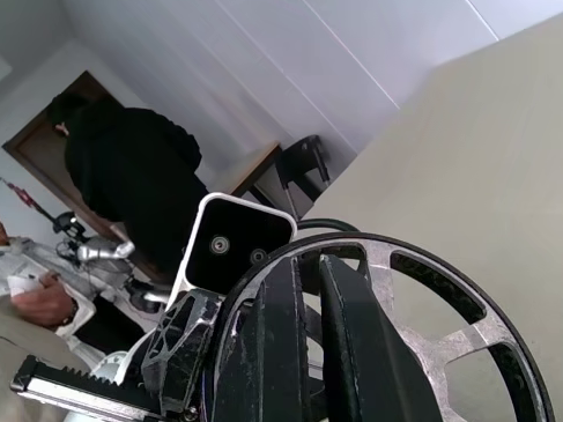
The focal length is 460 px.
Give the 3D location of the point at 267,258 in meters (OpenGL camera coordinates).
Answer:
(-0.003, -0.011, -0.111)

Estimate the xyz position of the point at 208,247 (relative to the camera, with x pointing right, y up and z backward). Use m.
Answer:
(-0.030, -0.015, -0.189)

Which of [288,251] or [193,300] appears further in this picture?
[193,300]

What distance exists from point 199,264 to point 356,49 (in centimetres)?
104.8

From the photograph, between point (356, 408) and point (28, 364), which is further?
point (28, 364)

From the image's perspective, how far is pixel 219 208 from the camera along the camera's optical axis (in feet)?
0.617

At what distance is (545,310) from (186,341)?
265mm

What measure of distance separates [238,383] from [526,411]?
73 millimetres

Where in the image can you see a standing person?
(127, 175)

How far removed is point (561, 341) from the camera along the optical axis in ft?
0.900

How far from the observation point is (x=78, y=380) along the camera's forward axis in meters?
0.126

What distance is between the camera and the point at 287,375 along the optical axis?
0.219 ft

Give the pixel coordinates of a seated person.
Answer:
(8,267)

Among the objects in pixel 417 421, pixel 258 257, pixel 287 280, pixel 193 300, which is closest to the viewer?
pixel 417 421

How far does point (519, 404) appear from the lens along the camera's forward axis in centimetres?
10.5

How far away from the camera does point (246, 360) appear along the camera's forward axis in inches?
2.75

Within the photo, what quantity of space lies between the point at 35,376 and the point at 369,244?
0.098m

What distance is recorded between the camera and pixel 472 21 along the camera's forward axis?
0.829 m

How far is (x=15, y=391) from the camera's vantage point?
12.4cm
